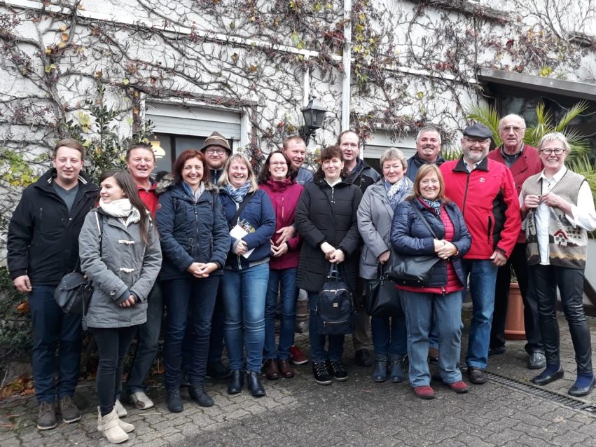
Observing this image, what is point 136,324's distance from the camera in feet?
11.8

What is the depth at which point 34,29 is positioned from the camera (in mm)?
5257

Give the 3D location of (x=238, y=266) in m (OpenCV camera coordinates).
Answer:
(-0.48, 0.35, 4.28)

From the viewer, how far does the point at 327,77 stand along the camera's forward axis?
6965 mm

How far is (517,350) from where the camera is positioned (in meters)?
5.33

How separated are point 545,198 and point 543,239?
33 centimetres

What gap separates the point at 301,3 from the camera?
261 inches

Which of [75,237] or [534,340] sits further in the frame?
[534,340]

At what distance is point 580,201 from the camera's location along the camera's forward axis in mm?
4085

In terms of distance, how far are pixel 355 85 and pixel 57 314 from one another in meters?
4.87

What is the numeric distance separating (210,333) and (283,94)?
11.4ft

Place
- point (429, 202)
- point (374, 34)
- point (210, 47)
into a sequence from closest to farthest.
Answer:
point (429, 202), point (210, 47), point (374, 34)

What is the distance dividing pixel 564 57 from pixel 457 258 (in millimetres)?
6480

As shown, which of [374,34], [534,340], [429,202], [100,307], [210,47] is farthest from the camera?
[374,34]

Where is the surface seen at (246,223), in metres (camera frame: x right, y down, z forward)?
(-0.42, 0.00, 4.36)

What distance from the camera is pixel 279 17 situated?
653cm

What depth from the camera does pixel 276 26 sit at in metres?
6.53

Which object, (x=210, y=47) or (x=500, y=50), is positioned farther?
(x=500, y=50)

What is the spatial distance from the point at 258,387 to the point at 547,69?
7.21 metres

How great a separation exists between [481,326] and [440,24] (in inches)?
202

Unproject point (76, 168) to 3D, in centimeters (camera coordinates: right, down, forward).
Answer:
(-162, -40, 389)

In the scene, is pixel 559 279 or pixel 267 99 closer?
pixel 559 279

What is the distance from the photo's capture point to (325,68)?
6.88m
